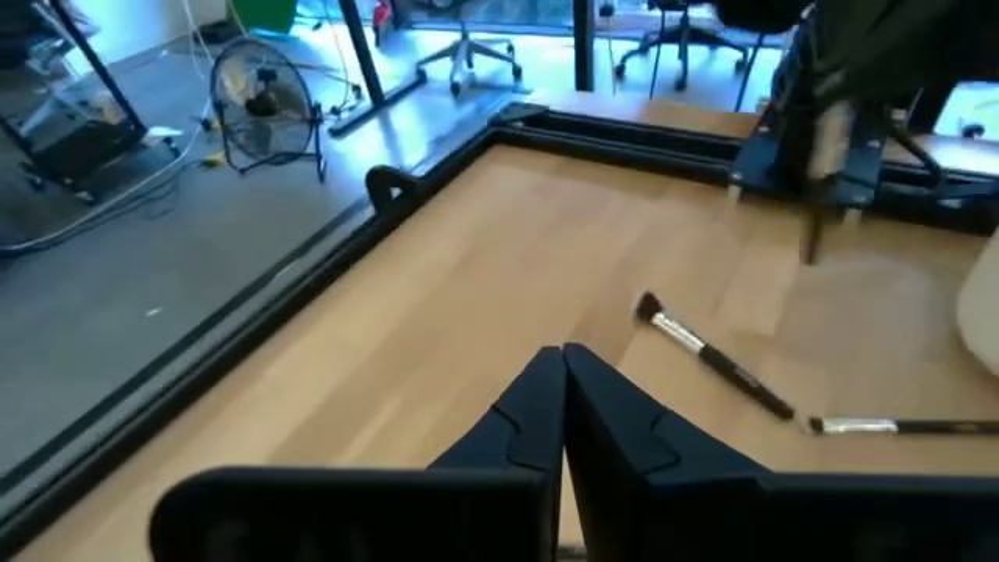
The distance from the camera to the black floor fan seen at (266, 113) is 253.8 centimeters.
